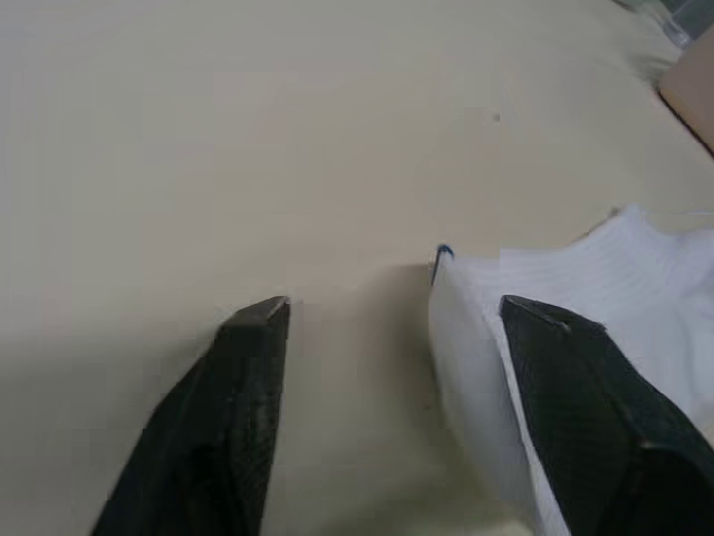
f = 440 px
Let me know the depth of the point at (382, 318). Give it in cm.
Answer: 12.1 cm.
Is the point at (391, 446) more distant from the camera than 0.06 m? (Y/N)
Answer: Y.
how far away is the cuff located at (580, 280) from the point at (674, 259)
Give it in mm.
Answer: 71 mm.
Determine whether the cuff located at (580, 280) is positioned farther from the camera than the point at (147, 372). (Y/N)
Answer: Y.
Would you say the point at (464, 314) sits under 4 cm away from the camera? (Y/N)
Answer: N.
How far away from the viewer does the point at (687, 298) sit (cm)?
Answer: 19.0 cm.
